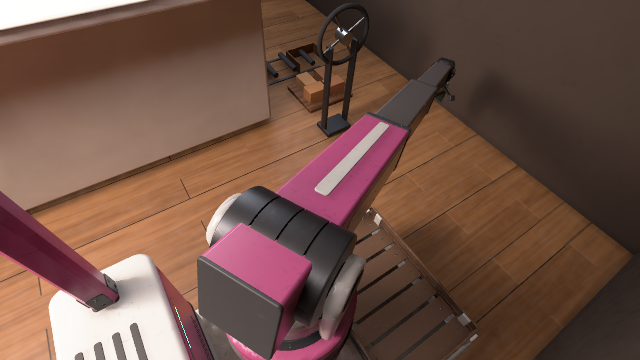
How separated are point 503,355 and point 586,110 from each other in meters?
1.070

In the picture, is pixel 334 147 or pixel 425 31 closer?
pixel 334 147

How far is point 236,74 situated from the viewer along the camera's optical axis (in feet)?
5.069

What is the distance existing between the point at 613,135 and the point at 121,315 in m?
1.797

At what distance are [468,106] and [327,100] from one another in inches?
33.55

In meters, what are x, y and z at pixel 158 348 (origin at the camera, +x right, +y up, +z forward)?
(-0.266, -0.277, 0.536)

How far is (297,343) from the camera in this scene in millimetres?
467

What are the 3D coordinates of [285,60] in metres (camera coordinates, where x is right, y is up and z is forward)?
(-0.231, 0.799, 2.179)

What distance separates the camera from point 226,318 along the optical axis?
351 mm

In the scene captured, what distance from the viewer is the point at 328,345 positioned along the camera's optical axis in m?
0.469

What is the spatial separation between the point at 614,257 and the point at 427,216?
0.834 metres

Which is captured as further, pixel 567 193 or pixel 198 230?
pixel 567 193

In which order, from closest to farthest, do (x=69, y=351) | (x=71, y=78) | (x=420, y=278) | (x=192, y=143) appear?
1. (x=69, y=351)
2. (x=420, y=278)
3. (x=71, y=78)
4. (x=192, y=143)

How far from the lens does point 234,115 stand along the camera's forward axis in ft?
5.610

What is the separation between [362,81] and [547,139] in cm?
111.3

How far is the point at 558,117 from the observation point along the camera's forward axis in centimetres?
150.2

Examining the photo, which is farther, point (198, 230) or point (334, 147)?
point (198, 230)

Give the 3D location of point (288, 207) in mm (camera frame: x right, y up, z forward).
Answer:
(-38, -33, 393)

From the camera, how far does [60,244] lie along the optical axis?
449 mm

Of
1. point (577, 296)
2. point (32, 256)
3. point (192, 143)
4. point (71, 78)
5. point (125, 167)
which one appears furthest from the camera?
point (192, 143)

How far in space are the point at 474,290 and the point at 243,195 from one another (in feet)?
4.168

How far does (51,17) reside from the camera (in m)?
0.861

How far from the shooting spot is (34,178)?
1350 mm
